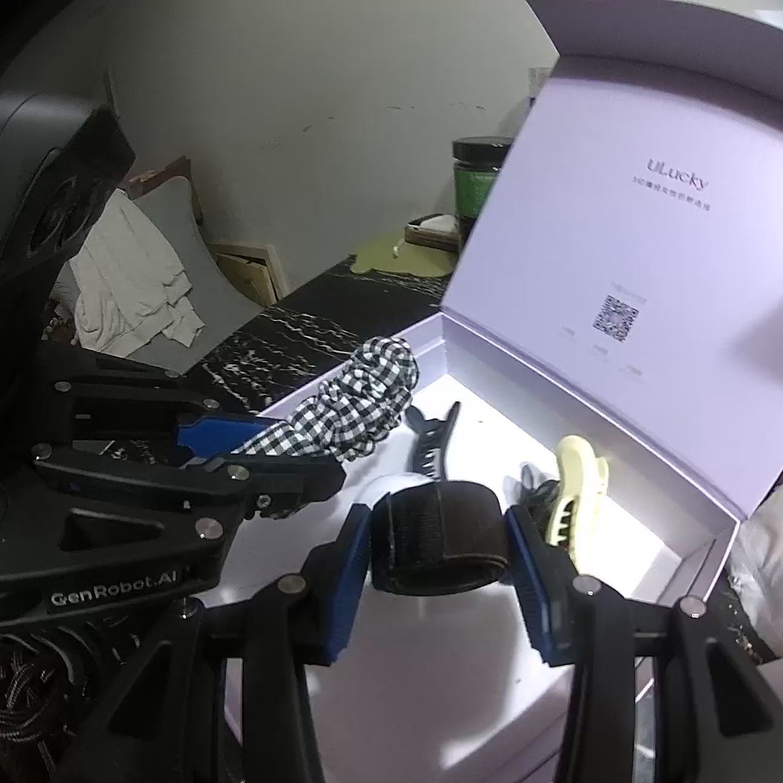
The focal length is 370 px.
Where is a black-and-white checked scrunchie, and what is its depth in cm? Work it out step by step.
Pixel: (355, 411)
Edges: (317, 394), (367, 454)
Span in the image = √((367 - 317)² + (454 - 394)²) = 78 px
Actual span ≈ 3.0 cm
Distance = focal length · actual span / span in the image = 370 · 3.0 / 78 = 14.2 cm
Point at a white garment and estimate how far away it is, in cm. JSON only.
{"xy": [147, 300], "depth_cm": 65.6}
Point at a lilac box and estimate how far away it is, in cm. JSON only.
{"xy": [656, 286], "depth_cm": 14.9}
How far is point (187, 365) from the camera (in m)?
0.748
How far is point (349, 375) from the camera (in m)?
0.140
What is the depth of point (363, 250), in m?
0.459
